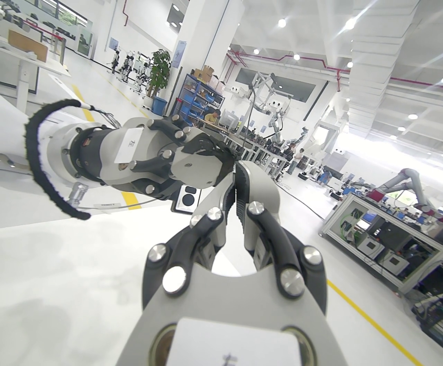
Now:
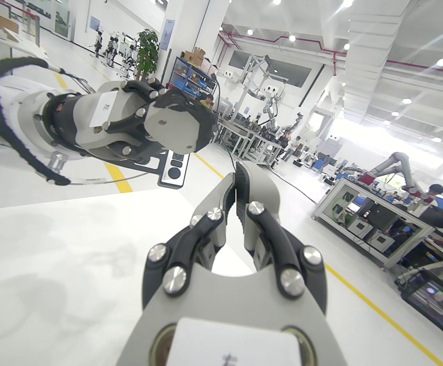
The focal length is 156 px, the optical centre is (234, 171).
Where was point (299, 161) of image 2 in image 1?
[304, 174]
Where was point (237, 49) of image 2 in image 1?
[244, 66]
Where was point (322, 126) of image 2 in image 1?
[327, 140]
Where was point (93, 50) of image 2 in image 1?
[110, 67]
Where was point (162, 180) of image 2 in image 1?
[176, 207]
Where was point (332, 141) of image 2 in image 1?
[337, 155]
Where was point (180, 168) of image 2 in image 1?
[193, 195]
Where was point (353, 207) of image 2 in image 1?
[362, 224]
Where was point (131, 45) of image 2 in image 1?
[145, 63]
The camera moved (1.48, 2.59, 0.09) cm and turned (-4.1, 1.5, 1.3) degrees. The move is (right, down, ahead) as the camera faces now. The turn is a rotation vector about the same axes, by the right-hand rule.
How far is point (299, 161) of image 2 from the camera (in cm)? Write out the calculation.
In image 1: (304, 174)
Lens distortion: small
Corrected for the turn = (304, 174) rotated by (4.1, -1.5, -1.3) degrees = (299, 161)
Disparity in x = 299 - 299 = 0 px, too small to triangulate
Estimated depth ≈ 686.9 cm
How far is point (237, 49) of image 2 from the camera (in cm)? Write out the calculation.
In image 1: (244, 66)
Lens distortion: small
Corrected for the turn = (244, 66) rotated by (4.1, -1.5, -1.3) degrees = (238, 49)
Disparity in x = 238 - 237 = 1 px, too small to triangulate
Estimated depth ≈ 650.1 cm
